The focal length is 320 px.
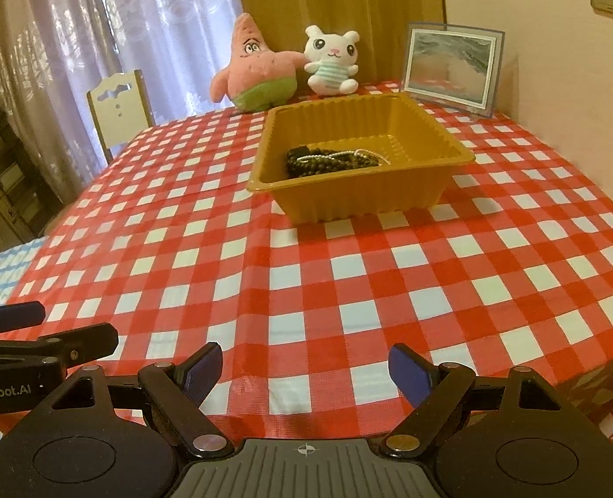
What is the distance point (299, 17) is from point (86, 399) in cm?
82.9

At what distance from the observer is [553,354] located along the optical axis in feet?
0.551

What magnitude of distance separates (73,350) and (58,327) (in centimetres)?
21.2

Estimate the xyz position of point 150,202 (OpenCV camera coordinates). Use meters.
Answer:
(-0.228, -0.071, 0.441)

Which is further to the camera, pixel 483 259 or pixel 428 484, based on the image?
pixel 483 259

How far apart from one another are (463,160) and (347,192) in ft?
0.363

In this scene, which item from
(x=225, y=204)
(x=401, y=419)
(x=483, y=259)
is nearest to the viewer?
(x=401, y=419)

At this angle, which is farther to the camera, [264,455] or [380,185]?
[380,185]

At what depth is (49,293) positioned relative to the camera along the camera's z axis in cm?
31.7

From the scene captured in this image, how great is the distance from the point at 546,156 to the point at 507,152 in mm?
67

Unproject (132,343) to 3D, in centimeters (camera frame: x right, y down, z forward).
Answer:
(-14.9, 7.9, 24.3)

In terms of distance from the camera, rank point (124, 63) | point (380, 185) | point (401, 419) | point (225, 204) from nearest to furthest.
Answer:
point (401, 419) → point (380, 185) → point (225, 204) → point (124, 63)

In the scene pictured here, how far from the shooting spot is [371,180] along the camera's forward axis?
11.09 inches

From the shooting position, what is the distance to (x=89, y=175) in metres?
1.700

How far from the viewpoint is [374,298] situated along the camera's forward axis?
0.789ft

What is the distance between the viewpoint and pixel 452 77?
0.508m

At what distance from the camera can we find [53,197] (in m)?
1.785

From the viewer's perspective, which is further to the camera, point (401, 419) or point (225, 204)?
point (225, 204)

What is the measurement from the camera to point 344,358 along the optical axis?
205 mm

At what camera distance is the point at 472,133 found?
454mm

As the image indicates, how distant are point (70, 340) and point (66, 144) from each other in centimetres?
209.2

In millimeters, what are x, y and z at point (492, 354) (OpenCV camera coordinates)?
(123, 68, 183)

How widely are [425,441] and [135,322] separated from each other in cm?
27.5
